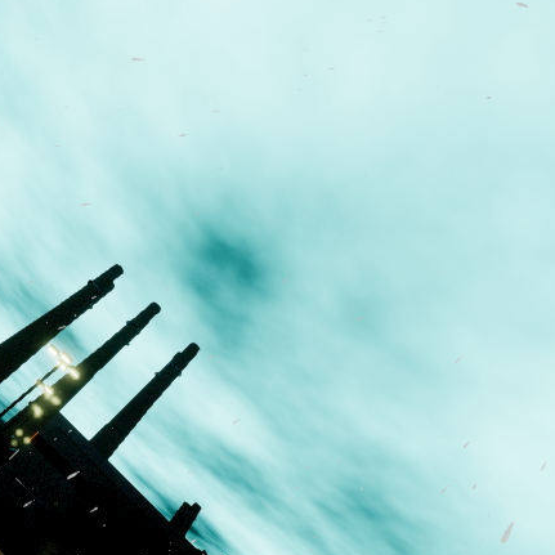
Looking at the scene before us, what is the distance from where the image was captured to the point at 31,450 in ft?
133

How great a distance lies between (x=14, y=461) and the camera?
1563 inches

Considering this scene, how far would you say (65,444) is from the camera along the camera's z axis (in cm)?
4238

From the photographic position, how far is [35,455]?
40873 millimetres

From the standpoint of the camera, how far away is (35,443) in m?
41.0

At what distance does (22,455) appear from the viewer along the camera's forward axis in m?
40.2

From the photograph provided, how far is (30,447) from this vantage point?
40658 mm
